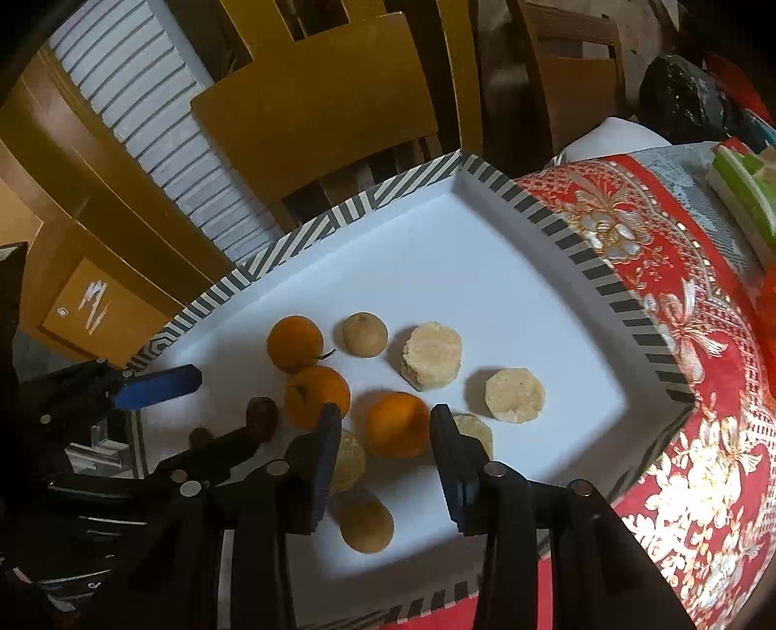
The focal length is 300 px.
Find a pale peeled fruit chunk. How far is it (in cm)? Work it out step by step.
Location: (432, 353)
Edge pixels: (427, 390), (436, 322)
Size in the image = √((436 - 427)² + (390 - 322)²) = 69 px
Physical size ≈ 3.6 cm
Depth = focal length × physical size / size in the image = 300 × 3.6 / 69 = 15.7 cm
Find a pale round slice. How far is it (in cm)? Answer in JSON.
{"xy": [513, 392], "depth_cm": 13.2}
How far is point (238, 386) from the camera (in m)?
0.190
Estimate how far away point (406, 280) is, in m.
0.191
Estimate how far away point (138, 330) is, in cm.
48.8
